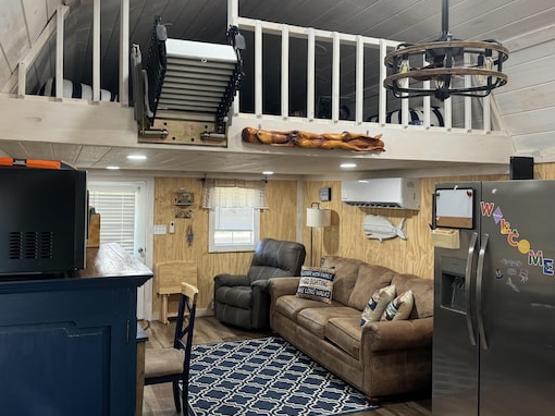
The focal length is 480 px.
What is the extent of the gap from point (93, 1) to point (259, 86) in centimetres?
112

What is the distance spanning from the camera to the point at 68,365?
1420 millimetres

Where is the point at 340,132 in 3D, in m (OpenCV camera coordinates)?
(0.43, -0.52, 3.32)

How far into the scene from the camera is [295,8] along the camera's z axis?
400cm

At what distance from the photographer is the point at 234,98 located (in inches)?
110

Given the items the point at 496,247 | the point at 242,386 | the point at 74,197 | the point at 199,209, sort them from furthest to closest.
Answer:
the point at 199,209 → the point at 242,386 → the point at 496,247 → the point at 74,197

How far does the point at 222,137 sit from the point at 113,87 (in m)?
2.92

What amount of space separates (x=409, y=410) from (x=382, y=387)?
0.26 metres

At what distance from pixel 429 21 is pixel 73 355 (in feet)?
10.7

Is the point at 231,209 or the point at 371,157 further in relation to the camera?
the point at 231,209

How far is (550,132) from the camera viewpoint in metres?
3.51

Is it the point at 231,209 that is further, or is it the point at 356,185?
the point at 231,209

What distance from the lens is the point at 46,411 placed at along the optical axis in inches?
55.2

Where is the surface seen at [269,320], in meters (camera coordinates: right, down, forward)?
(-0.10, 1.34, 5.79)

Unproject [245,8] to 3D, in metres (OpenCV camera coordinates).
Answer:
(-0.29, -1.80, 4.24)

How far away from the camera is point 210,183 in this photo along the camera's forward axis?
6.46 m

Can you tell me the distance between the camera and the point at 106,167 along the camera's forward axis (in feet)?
18.0

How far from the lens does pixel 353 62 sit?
4.66 meters

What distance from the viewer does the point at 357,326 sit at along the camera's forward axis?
14.2 feet

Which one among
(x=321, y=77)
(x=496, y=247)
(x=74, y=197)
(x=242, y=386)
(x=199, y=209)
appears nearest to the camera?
(x=74, y=197)

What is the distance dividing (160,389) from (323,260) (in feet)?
8.70

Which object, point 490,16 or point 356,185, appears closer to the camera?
point 490,16

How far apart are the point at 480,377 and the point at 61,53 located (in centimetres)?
320
